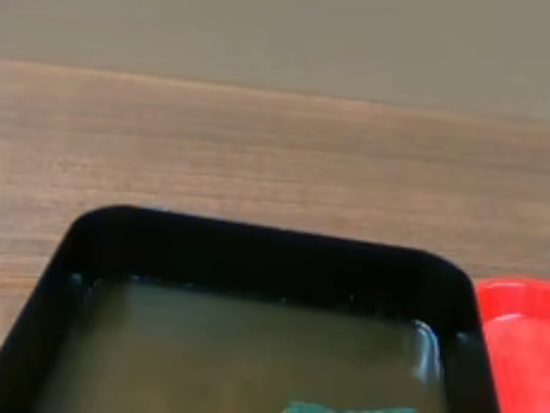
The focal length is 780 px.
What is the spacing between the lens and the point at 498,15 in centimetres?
59.2

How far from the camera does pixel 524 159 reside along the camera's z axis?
0.572 meters

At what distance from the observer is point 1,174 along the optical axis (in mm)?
461

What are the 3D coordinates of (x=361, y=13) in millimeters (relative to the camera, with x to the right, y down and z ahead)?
(67, -148, 590)

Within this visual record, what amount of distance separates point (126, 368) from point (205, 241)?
69 millimetres

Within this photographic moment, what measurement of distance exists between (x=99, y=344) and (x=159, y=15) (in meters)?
0.315

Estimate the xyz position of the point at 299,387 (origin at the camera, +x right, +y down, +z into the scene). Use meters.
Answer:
(0.011, 0.079, 0.341)

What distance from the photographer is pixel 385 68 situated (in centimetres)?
61.5

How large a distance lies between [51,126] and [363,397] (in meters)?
0.291

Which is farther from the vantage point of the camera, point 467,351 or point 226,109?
point 226,109

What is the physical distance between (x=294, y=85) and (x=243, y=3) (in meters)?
0.077

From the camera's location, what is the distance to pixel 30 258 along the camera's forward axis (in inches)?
15.69

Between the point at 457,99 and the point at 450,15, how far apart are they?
0.238ft

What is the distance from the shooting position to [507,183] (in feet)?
1.753

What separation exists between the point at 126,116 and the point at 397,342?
267 millimetres

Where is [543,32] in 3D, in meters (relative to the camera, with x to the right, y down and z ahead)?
(0.213, -0.138, 0.600)

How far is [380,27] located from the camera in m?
0.596

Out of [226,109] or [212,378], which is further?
[226,109]

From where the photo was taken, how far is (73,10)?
0.587m

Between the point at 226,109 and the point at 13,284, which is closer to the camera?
the point at 13,284

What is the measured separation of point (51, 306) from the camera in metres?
0.342
